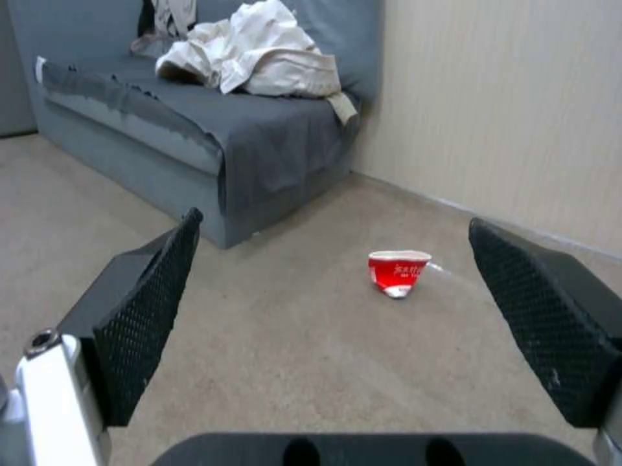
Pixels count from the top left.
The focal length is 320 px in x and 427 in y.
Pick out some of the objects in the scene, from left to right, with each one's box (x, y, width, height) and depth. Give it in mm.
gray sofa: [9, 0, 373, 248]; 814 mm
dark gray cloth: [43, 56, 316, 158]; 868 mm
white cloth garment: [156, 0, 201, 124]; 1008 mm
red paper cup: [368, 250, 64, 48]; 785 mm

